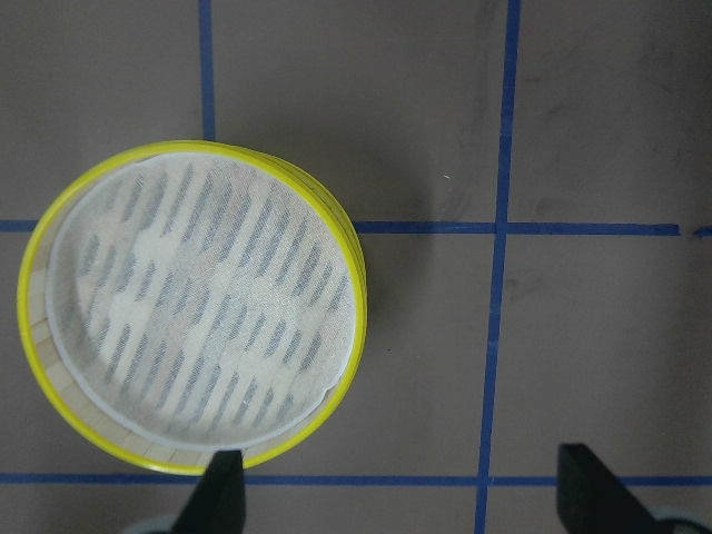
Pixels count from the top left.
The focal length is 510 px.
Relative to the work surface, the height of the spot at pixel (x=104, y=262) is 8.8 centimeters.
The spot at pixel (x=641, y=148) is 0.0 centimeters above the work surface.
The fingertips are 28.7 centimeters off the work surface.
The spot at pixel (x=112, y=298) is 8.7 centimeters above the work surface.
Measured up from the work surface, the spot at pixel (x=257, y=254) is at 8.7 centimeters.
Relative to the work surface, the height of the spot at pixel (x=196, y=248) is 8.7 centimeters.
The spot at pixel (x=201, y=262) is 8.7 centimeters above the work surface.
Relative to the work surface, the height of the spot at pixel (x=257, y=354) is 8.7 centimeters.
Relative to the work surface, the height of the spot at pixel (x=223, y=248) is 8.7 centimeters.
